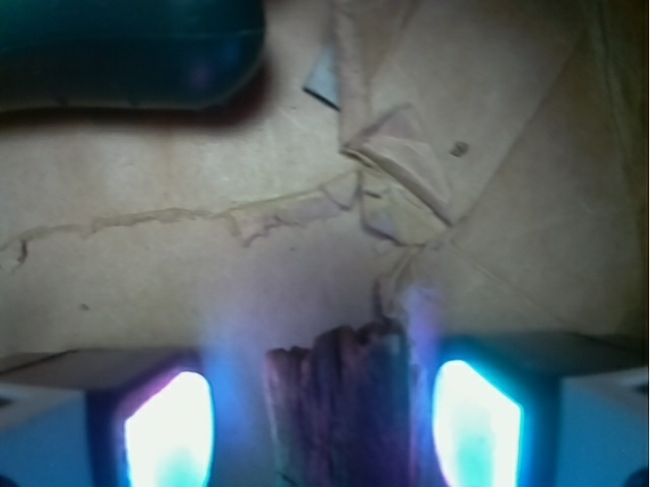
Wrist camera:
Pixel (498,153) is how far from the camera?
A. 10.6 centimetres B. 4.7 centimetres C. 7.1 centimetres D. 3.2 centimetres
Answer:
C
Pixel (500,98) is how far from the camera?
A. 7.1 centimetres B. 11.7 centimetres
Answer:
A
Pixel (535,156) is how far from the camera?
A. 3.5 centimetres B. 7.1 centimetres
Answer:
B
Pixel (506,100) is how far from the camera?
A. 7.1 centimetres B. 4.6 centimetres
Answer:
A
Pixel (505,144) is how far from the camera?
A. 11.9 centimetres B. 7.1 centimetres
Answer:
B
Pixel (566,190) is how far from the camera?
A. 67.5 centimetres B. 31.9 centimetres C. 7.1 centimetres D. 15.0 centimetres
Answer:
C
